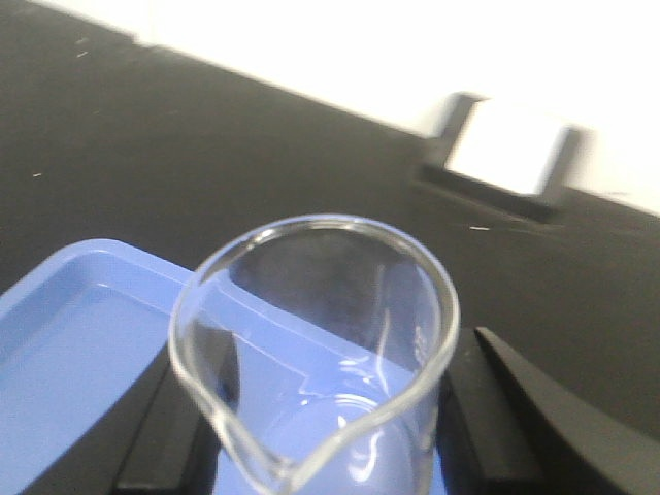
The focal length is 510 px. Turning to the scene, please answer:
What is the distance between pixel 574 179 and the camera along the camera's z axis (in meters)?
0.591

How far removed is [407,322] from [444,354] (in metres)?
0.026

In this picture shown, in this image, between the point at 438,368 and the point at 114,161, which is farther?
the point at 114,161

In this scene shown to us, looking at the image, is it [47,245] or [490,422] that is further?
[47,245]

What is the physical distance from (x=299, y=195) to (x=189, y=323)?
45.5cm

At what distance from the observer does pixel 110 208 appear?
495mm

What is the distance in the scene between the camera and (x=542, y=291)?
1.618 feet

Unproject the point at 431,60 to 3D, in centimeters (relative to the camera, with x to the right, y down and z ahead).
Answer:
(11.6, -19.3, 57.9)

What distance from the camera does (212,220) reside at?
504 mm

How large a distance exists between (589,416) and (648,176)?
1.877 ft

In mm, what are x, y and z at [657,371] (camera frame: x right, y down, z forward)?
(280, 120, 439)

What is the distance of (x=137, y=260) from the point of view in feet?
1.334

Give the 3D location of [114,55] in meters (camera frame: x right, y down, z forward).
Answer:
(-0.305, -0.251, 0.734)

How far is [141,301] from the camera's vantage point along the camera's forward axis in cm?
40.8

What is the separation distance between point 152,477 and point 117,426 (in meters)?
0.013

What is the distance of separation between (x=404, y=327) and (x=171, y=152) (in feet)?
1.680

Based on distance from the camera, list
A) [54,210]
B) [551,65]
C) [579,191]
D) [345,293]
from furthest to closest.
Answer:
1. [579,191]
2. [551,65]
3. [54,210]
4. [345,293]

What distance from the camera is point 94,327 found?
392 millimetres

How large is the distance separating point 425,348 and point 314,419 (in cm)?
3.1

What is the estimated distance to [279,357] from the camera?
0.124 meters

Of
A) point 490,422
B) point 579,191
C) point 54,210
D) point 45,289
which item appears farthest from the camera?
point 579,191

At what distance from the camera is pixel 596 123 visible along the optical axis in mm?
545
